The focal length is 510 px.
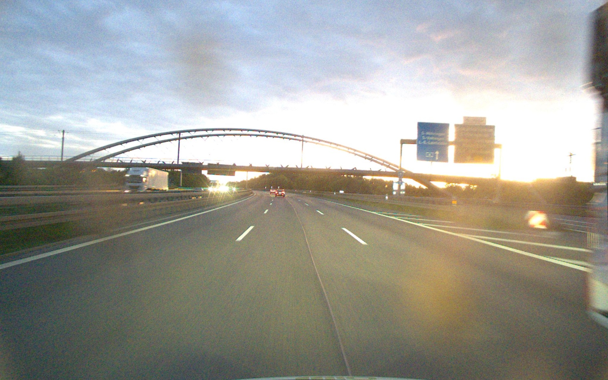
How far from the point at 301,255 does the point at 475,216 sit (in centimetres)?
1784

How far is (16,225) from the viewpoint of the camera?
12223 mm

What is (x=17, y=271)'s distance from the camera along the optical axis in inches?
365

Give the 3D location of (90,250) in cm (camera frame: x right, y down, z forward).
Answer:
(-536, 149, 1253)

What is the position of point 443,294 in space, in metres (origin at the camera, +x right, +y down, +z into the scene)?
(1.99, 1.52, 7.55)

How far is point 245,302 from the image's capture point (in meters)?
7.10

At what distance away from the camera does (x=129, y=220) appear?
2232 cm

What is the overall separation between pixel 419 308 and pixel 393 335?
1.39 metres

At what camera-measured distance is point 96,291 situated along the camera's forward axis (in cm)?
764

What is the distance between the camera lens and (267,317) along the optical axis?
6.10 meters

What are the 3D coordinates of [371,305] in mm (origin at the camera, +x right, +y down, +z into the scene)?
(839, 1510, 6822)

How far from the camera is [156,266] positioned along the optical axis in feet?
32.9

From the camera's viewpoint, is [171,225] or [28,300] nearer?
[28,300]

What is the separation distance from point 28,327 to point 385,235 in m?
13.1

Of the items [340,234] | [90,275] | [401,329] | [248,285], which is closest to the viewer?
[401,329]

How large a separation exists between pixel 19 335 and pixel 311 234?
12.6m

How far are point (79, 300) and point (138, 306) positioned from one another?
3.25 ft

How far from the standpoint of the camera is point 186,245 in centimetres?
1386

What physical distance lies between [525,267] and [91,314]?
8.15 m

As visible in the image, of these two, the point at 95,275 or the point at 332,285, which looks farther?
the point at 95,275

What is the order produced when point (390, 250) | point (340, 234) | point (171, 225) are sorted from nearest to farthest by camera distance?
point (390, 250), point (340, 234), point (171, 225)

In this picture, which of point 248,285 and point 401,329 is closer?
point 401,329

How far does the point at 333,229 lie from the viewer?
20025mm
